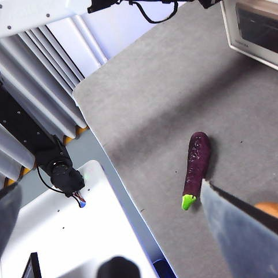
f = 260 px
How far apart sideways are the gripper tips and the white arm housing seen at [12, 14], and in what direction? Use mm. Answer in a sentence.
The left/right displacement of the white arm housing seen at [12, 14] relative to the tool tip is 140 millimeters to the left.
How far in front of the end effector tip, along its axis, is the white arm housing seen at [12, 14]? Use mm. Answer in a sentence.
Along the gripper's pointing direction, the white arm housing seen at [12, 14] lies ahead of the fingertips by 281 millimeters.
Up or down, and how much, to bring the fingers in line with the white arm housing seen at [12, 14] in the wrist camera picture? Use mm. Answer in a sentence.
From the hand camera's perspective, the white arm housing seen at [12, 14] is offset from the gripper centerline by 100 millimeters up.
